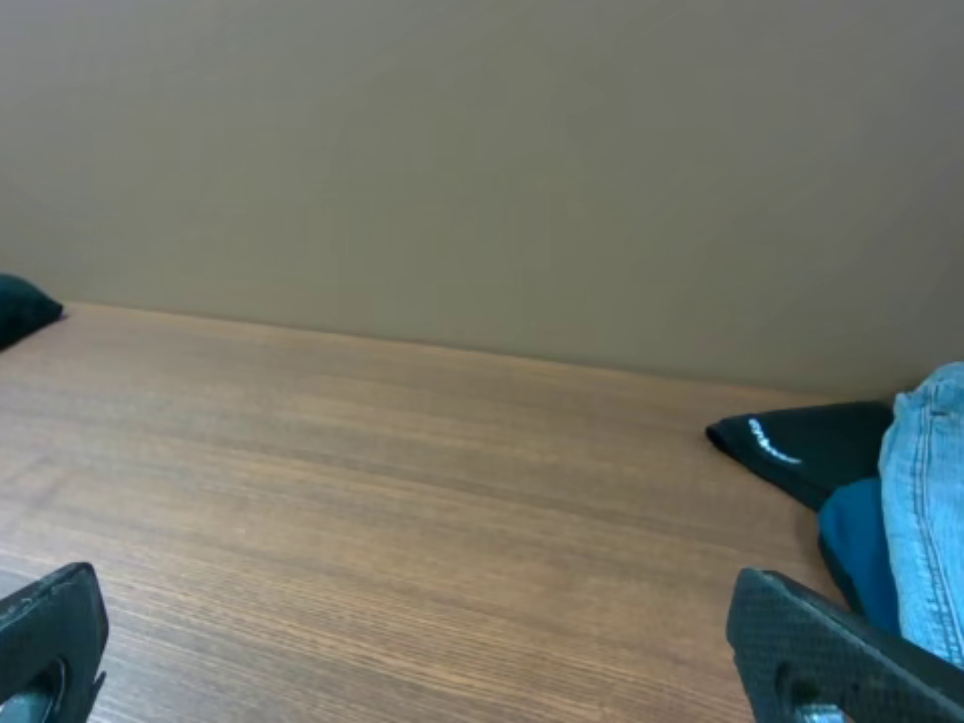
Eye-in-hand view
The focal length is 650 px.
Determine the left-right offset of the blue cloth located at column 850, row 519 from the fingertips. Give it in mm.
Estimate: 246 mm to the right.

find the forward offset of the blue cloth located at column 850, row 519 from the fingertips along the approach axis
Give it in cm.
23.8 cm from the fingertips.

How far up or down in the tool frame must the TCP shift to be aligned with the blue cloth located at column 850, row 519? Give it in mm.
Go 172 mm down.

